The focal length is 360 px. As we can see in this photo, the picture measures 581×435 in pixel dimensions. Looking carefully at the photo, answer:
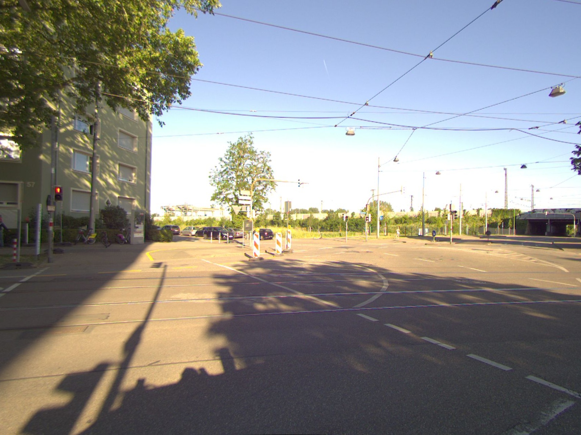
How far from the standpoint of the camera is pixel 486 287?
29.5ft

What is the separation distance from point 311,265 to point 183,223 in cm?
6047

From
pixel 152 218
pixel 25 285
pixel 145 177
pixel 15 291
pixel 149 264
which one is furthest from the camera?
pixel 145 177

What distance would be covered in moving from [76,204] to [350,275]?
81.1ft

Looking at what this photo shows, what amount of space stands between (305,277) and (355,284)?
1715mm

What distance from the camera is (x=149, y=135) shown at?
37259mm

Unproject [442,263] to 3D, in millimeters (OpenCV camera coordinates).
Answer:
(6066, 1756, 14227)

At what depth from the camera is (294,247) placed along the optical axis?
917 inches

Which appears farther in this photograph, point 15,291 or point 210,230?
point 210,230

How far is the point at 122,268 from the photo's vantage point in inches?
453

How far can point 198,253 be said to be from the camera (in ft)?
57.4

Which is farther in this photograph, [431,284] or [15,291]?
[431,284]

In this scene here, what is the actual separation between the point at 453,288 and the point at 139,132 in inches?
1345

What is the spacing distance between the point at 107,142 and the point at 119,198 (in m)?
5.05

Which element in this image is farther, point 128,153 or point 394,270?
point 128,153

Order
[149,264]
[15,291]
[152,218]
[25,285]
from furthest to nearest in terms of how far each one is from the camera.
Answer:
[152,218] > [149,264] > [25,285] > [15,291]

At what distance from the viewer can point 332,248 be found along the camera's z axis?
21.9m

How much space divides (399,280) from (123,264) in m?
9.84

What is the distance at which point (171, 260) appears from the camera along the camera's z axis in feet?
48.6

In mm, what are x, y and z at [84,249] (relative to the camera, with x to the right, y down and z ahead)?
(-10355, 1560, 17895)

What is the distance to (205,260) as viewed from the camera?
14.9 metres

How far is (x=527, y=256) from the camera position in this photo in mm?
17744

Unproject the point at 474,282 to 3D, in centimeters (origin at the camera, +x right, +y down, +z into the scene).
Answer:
(495, 169, 959)
